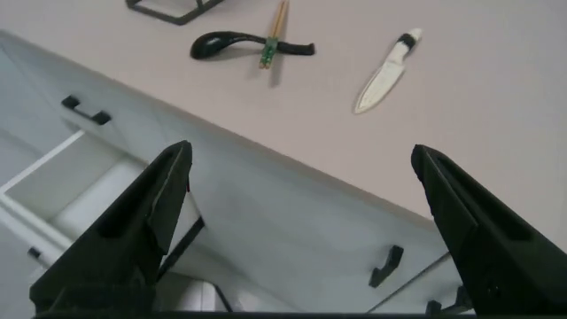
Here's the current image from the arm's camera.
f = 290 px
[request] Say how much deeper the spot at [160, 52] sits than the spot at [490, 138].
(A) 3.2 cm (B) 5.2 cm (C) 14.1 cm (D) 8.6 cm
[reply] B
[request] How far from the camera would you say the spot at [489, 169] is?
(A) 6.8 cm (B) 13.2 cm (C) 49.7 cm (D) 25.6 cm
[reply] D
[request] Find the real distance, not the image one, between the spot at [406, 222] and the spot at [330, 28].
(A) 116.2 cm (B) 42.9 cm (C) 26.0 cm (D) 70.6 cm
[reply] C
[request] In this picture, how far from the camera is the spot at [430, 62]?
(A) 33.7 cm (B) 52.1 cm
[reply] A
